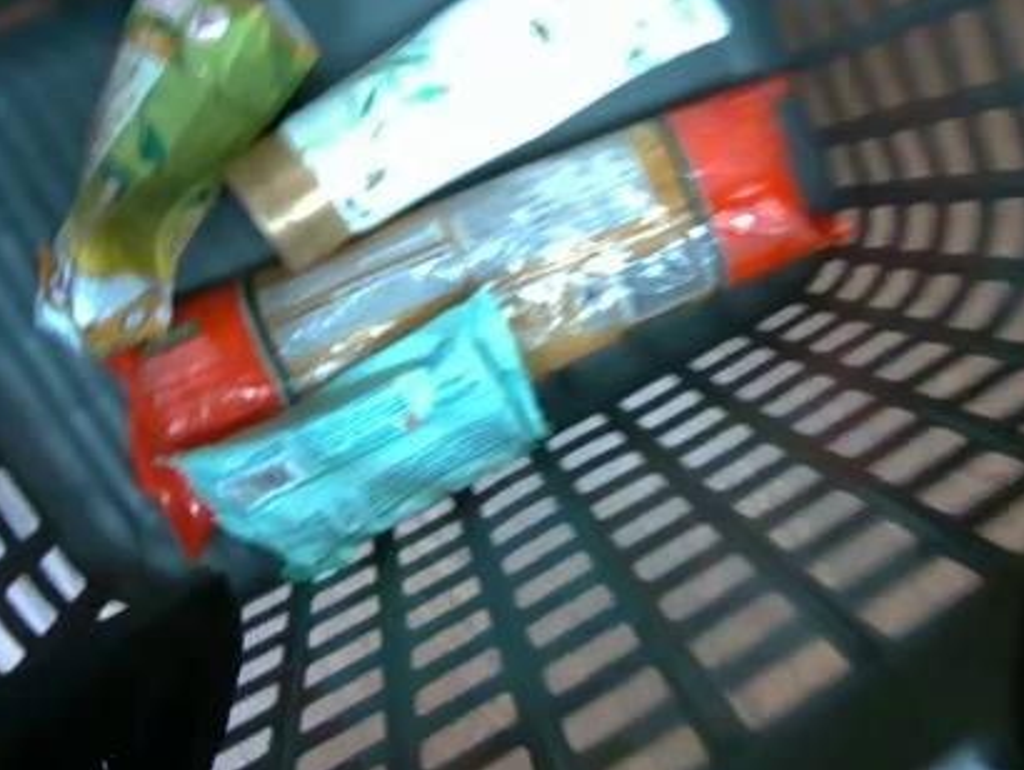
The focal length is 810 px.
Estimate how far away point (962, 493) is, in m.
0.21
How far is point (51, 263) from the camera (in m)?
0.28
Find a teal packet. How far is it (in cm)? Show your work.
Location: (363, 441)
Endpoints: (224, 529), (523, 368)
Size in the image = √((523 − 224)² + (529 − 368)²) = 340 px
Actual size ≈ 12.8 cm
Distance from the camera = focal length × actual size ÷ size in the image = 810 × 12.8 ÷ 340 = 30.5 cm
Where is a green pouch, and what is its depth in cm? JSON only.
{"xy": [161, 141], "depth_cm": 26.8}
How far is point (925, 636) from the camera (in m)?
0.18
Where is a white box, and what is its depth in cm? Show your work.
Location: (498, 28)
Endpoints: (430, 20), (508, 151)
Size in the image = √((508 − 430)² + (151 − 20)²) = 152 px
Actual size ≈ 5.7 cm
Distance from the camera = focal length × actual size ÷ size in the image = 810 × 5.7 ÷ 152 = 30.4 cm
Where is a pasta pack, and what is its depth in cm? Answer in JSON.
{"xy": [510, 253], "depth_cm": 32.5}
